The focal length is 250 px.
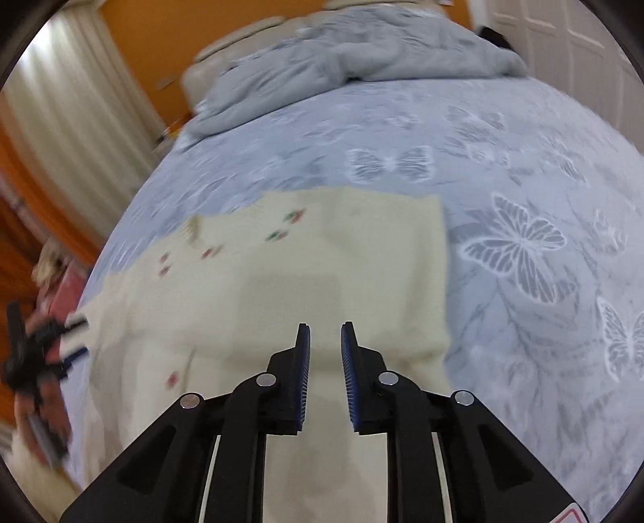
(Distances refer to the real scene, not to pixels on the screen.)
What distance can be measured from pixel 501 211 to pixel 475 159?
121mm

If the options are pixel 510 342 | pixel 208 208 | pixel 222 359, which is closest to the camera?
pixel 510 342

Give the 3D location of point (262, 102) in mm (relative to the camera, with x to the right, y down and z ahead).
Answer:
(-211, -581, 702)

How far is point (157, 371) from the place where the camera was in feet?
0.845

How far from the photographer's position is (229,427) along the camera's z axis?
0.187 feet

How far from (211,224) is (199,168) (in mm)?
360

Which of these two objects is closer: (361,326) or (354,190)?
(361,326)

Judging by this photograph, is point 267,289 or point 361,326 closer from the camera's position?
point 361,326

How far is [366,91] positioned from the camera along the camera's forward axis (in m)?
0.620

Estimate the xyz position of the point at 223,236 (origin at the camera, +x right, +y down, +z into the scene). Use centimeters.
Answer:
(-15.6, -5.4, 36.9)

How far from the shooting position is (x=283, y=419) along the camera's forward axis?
6.6cm

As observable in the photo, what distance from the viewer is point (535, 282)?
179mm

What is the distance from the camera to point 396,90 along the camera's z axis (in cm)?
57.2

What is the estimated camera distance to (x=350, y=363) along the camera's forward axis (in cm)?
9.2

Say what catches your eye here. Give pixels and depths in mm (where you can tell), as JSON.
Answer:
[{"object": "butterfly-print bedsheet", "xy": [523, 181], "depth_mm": 251}, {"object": "grey duvet", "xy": [354, 52]}]

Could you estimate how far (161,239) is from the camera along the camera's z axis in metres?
0.446

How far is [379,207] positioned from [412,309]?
14.4cm

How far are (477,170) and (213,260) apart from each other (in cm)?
40.8
